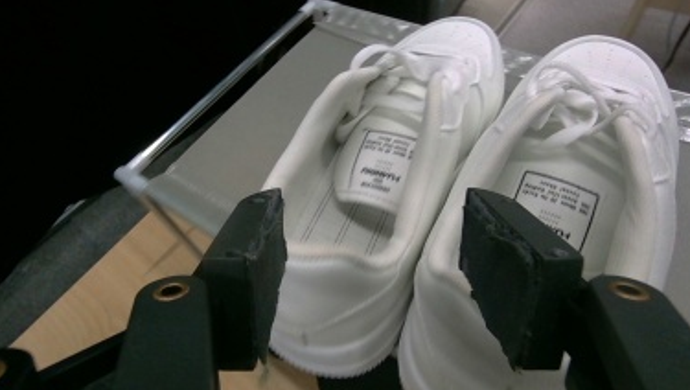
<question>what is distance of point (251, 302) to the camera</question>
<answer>7.2 centimetres.</answer>
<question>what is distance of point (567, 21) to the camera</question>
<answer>148.3 centimetres.</answer>
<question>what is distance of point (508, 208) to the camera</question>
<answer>9.2 centimetres.</answer>
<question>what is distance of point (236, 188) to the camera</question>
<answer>30.0 centimetres.</answer>
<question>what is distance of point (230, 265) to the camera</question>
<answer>7.0 centimetres.</answer>
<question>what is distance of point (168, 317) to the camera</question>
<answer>6.1 centimetres.</answer>
